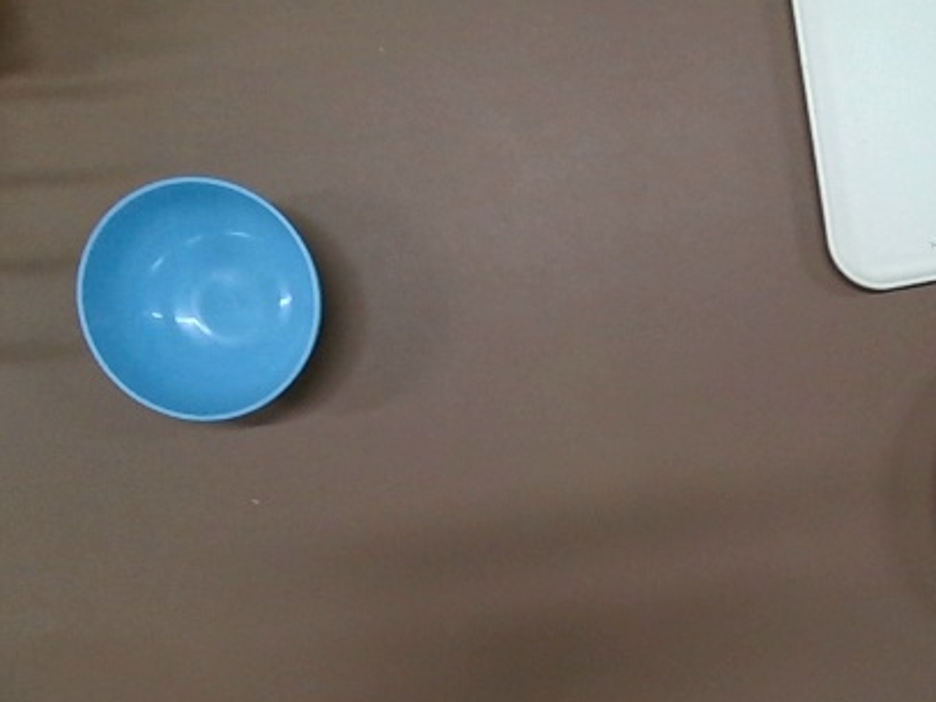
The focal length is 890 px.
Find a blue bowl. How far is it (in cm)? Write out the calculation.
Position in the image: (196, 286)
Opposite edges: (198, 178), (198, 420)
Span in the image = 420 - 178 = 242 px
Physical span ≈ 13.7 cm
Distance from the camera = focal length × physical span / span in the image = 890 × 13.7 / 242 = 50.4 cm
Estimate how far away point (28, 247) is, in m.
0.54
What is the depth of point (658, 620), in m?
0.57
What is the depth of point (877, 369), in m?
0.56
